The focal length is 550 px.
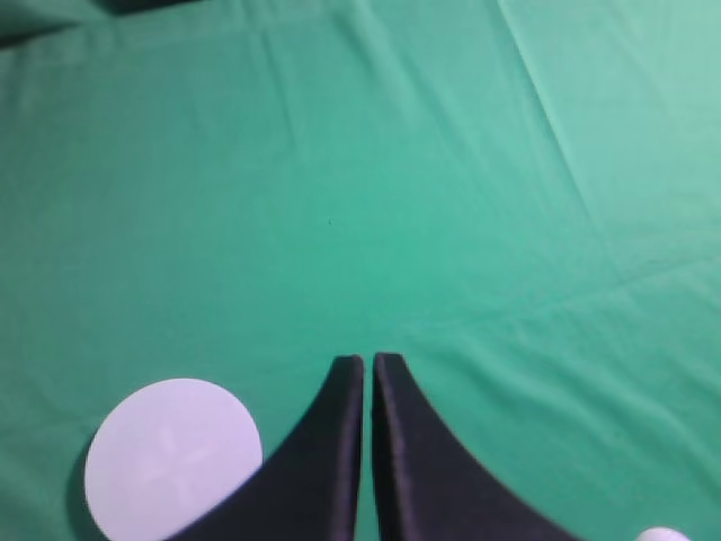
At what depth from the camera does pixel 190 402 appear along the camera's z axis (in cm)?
41.2

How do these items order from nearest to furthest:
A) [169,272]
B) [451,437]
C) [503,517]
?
[503,517] < [451,437] < [169,272]

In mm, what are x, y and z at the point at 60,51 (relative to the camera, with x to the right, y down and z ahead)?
(-291, -196, 536)

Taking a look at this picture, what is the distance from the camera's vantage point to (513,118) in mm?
509

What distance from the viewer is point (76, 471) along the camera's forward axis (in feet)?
1.319

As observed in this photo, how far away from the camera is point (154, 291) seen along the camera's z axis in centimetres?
45.5

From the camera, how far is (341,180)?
49.1 cm

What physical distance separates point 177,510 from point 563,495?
26.9cm

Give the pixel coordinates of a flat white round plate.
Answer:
(172, 457)

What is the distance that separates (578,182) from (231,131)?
12.38 inches

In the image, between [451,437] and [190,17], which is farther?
[190,17]

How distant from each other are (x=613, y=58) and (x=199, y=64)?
396mm

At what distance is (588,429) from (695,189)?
0.757ft

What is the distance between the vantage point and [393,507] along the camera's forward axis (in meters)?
0.072

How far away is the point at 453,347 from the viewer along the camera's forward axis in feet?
1.420

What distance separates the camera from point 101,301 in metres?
0.452

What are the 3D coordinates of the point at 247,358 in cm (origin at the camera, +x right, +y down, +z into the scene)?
(-9.0, 8.1, 43.2)

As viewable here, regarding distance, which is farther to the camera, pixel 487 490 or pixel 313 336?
pixel 313 336
